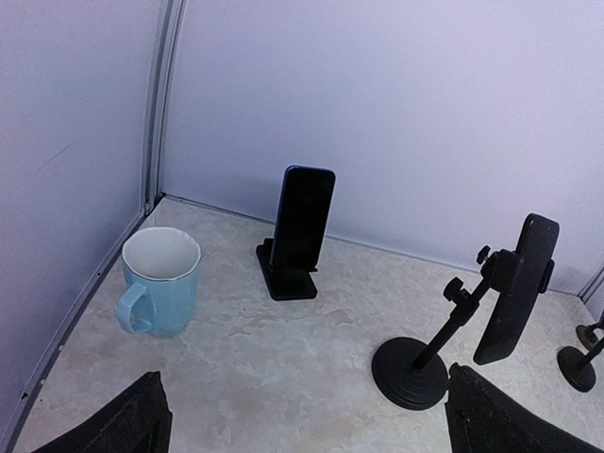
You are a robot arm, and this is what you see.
Prompt: What's the depth of the point at (141, 351) in this frame (metres)? No need to be exact.
Response: About 0.33 meters

Prompt: How far back from the lens is the point at (215, 154) (metres)? No need to be exact.
Response: About 0.58 meters

Prompt: Is the point at (67, 260) farther from the camera than the point at (423, 175), or is it the other way around?
Response: The point at (423, 175)

Prompt: how far away is the point at (347, 360) from the camera in this shot
Give it in metres. No need to be exact.
Response: About 0.40 meters

